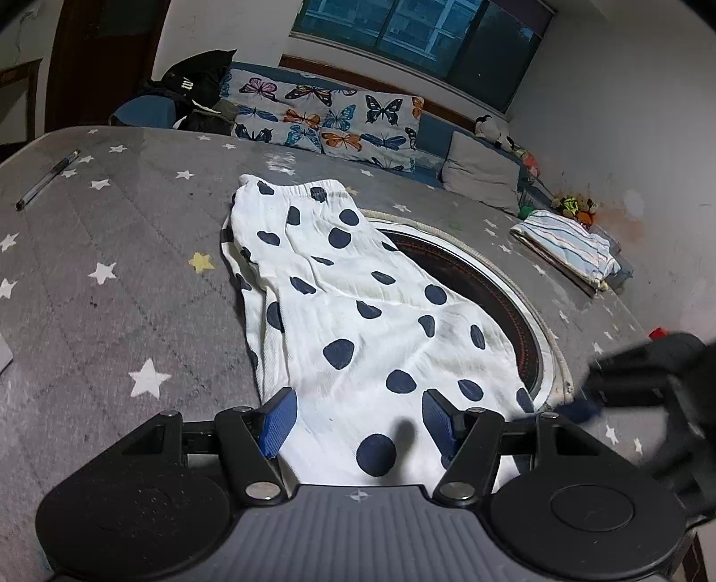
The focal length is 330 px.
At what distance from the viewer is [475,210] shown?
0.58m

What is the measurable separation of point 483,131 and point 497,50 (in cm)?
115.3

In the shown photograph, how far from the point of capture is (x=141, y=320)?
173 millimetres

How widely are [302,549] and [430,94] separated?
284.1cm

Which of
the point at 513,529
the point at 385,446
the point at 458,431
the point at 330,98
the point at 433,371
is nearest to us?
the point at 513,529

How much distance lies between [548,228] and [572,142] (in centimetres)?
214.0

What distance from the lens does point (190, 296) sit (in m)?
0.20

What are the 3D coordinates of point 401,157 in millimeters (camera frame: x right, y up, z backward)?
(233, 916, -1793)

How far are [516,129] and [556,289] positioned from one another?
283.8cm

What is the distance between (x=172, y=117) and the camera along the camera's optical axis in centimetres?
105.1

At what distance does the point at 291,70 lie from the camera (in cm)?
166.6

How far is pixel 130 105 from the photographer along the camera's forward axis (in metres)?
0.87

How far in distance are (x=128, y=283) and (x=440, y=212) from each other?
0.43 m

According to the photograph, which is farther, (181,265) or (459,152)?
(459,152)

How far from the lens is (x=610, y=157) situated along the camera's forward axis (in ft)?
5.35

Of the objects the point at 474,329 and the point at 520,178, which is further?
the point at 520,178

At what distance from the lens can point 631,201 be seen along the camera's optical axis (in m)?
1.51

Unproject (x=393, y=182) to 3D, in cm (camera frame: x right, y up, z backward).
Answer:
(5.3, 21.9, -52.3)

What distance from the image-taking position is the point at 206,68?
4.106 ft

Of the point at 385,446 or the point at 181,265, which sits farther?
the point at 181,265

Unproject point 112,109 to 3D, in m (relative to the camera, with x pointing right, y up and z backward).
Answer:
(-1.601, 1.323, -1.384)

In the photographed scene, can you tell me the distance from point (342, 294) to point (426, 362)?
77mm

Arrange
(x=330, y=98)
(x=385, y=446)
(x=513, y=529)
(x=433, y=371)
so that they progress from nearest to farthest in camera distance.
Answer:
(x=513, y=529) < (x=385, y=446) < (x=433, y=371) < (x=330, y=98)
